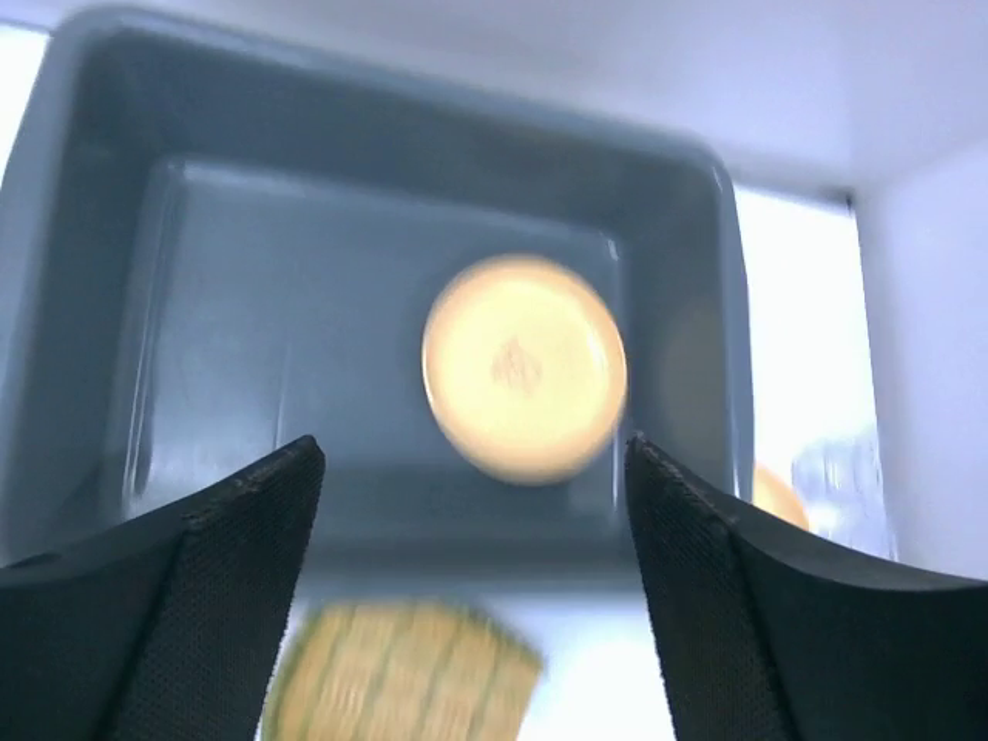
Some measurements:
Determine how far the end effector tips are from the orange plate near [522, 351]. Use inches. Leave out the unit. 16.7
